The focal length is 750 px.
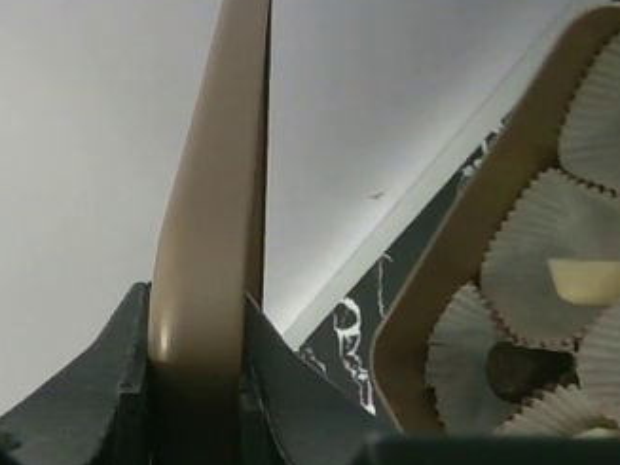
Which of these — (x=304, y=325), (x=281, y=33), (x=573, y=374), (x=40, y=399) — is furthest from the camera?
(x=304, y=325)

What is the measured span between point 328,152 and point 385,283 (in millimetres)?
84

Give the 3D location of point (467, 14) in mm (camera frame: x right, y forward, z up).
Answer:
(74, 364, 104)

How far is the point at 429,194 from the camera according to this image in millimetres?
420

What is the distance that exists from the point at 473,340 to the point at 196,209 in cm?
23.7

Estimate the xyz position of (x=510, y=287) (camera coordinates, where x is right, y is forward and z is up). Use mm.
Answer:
(82, 322, -22)

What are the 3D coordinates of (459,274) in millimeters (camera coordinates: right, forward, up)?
(64, 337, -18)

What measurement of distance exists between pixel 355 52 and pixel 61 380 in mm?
296

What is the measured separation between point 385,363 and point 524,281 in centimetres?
6.9

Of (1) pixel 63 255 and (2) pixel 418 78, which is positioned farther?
(1) pixel 63 255

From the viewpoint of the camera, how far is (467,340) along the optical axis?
0.336 m

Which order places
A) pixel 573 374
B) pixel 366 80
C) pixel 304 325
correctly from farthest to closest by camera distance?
pixel 304 325, pixel 366 80, pixel 573 374

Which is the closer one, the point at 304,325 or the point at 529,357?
the point at 529,357

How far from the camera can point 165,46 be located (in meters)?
0.336

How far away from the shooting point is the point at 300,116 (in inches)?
15.31

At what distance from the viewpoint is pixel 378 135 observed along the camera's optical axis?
16.23 inches

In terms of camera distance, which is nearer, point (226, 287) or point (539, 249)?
point (226, 287)

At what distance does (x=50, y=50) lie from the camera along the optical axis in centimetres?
32.2

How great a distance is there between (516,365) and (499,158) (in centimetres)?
8.4

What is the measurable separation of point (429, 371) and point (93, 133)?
19.8cm

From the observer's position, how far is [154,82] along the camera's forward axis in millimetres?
350

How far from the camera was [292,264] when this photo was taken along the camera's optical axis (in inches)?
19.01

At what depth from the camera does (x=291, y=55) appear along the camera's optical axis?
0.357m
